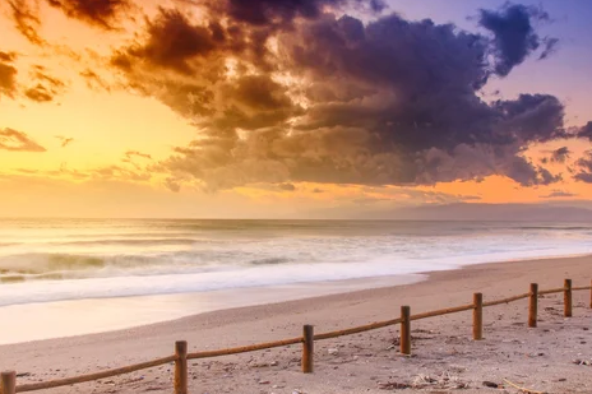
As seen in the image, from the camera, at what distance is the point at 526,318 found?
610 inches

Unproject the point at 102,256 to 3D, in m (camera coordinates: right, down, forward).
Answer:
(-20.85, 6.55, 56.37)

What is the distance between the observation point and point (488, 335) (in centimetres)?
1317

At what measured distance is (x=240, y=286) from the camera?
2942 centimetres

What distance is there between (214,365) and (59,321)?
1062 centimetres

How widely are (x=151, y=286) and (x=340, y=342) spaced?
19.5 metres

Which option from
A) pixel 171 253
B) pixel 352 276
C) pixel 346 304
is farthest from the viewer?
pixel 171 253

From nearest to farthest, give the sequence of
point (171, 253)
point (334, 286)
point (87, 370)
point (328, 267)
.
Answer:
point (87, 370) → point (334, 286) → point (328, 267) → point (171, 253)

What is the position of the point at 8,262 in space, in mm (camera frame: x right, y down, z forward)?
(-27519, 6307, 50356)

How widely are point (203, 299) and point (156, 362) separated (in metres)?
16.0

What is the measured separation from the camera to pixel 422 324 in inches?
587

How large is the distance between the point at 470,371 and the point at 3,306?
21.2m

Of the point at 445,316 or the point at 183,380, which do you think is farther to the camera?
the point at 445,316

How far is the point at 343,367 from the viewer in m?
10.4

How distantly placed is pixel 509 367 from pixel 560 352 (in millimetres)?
2011

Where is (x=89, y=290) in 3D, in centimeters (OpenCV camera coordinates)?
(-1135, 517, 2873)

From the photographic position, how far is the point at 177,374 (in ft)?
29.0

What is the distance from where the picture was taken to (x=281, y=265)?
142ft

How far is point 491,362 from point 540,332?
3947 mm

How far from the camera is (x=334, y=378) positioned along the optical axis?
31.6 feet

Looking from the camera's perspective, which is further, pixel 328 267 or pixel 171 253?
pixel 171 253

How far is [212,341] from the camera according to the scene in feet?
46.1

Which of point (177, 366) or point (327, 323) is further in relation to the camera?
point (327, 323)
